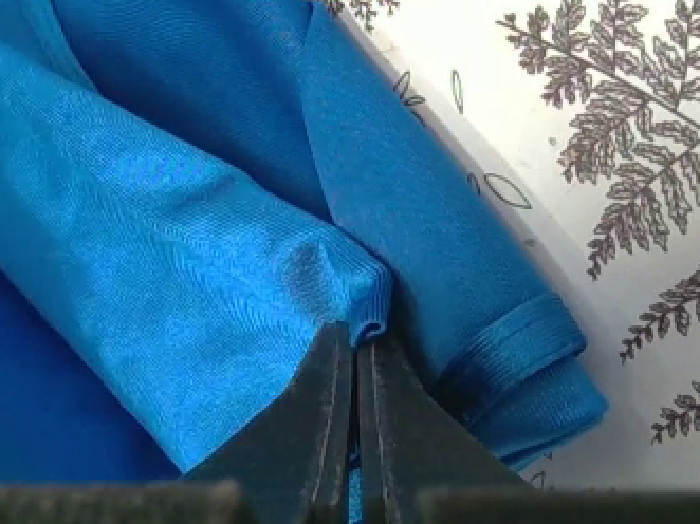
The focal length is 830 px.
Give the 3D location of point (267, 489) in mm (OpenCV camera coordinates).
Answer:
(-8, 21, 77)

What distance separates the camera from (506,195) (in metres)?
0.13

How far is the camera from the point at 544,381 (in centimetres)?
12.6

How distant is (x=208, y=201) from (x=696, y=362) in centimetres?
9.1

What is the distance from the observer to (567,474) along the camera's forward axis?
0.13 meters

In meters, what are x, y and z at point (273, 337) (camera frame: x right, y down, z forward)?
(-0.014, 0.014, 0.158)

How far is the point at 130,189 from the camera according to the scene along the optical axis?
6.57 inches

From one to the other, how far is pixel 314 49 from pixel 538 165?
47 millimetres

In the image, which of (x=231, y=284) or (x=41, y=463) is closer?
(x=231, y=284)

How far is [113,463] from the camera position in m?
0.19

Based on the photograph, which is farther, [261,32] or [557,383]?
[261,32]

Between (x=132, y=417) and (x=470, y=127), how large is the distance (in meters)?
0.11

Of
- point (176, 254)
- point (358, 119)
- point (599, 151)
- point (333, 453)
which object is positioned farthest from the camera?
point (176, 254)

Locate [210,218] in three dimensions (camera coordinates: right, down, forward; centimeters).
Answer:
(-2.7, -0.8, 15.9)

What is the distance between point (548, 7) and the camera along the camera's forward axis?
11.7 cm

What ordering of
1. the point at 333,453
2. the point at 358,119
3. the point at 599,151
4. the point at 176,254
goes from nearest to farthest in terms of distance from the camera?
the point at 333,453 → the point at 599,151 → the point at 358,119 → the point at 176,254

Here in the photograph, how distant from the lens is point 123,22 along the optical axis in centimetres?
17.8

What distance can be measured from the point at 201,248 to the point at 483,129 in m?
0.06

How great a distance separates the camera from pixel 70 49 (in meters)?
0.19

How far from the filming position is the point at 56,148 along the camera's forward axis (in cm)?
17.6

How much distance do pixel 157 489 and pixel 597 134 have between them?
0.10 meters

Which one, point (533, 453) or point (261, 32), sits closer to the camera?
point (533, 453)

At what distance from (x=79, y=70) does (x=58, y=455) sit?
3.41 inches
